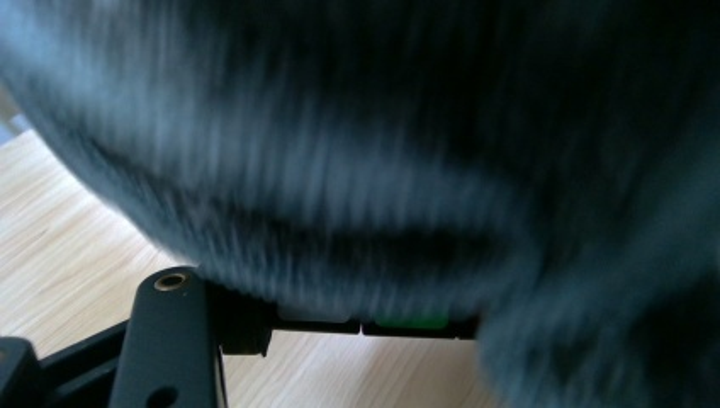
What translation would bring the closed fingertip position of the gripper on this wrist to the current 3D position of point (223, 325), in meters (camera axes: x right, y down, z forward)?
(-0.043, 0.022, -0.024)

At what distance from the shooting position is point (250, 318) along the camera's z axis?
88mm

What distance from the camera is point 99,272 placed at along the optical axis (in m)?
0.230

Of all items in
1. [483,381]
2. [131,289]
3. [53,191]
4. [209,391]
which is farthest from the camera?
[53,191]

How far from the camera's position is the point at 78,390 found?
68 millimetres

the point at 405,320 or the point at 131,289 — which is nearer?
the point at 405,320

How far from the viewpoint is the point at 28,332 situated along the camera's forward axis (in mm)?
209

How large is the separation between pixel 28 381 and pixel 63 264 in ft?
0.731

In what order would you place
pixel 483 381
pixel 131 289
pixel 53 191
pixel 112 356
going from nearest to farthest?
pixel 112 356 → pixel 483 381 → pixel 131 289 → pixel 53 191

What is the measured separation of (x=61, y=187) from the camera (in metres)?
0.300

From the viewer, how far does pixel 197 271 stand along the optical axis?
3.40 inches

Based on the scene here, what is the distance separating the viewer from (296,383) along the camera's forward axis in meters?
0.163

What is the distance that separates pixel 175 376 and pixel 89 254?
23.8 centimetres

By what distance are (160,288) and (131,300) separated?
0.524 ft

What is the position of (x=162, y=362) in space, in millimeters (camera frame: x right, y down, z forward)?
(-33, 26, 60)

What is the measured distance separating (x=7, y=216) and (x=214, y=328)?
33.0 cm

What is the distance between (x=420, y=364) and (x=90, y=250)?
0.741 feet

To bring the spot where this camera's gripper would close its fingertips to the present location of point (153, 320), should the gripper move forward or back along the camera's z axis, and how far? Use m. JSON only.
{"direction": "back", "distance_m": 0.043}

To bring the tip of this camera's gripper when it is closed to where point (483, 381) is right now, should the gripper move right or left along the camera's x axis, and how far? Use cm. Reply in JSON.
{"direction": "right", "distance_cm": 4.1}

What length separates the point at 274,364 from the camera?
17.0cm

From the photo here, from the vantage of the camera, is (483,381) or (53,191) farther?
(53,191)

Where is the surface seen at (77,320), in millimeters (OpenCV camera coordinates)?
(-161, 66, 208)

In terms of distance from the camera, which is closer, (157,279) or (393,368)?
(157,279)

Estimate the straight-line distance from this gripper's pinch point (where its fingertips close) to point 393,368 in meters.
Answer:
0.079

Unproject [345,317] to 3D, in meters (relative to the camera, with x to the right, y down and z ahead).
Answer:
(-0.004, 0.029, 0.096)

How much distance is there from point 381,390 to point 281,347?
5.2 centimetres

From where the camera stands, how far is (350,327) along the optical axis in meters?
0.098
